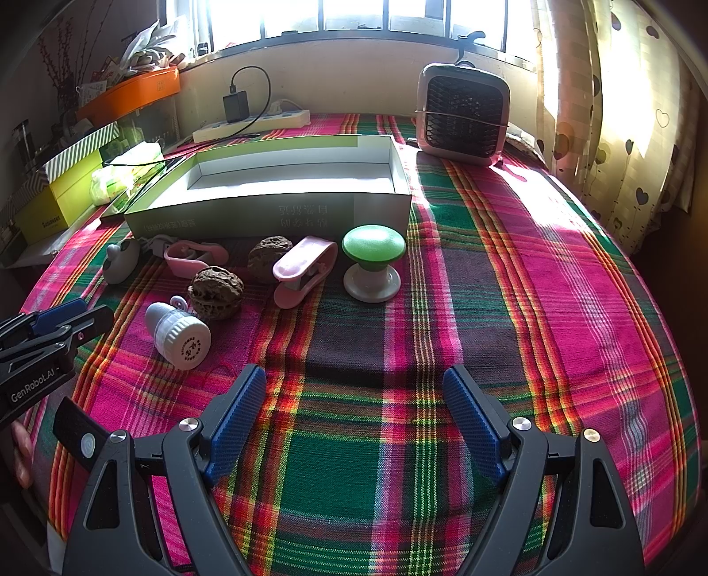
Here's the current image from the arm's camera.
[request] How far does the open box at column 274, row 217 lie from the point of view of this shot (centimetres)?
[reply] The depth is 17.7 cm.
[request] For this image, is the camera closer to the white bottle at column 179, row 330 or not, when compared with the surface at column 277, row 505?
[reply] no
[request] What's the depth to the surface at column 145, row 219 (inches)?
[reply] Around 6.9 in.
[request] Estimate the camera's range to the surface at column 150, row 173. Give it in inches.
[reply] About 13.0 in.
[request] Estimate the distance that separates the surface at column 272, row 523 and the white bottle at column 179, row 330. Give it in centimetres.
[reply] It comes to 9.3 cm.
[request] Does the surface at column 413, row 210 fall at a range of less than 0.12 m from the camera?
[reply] no
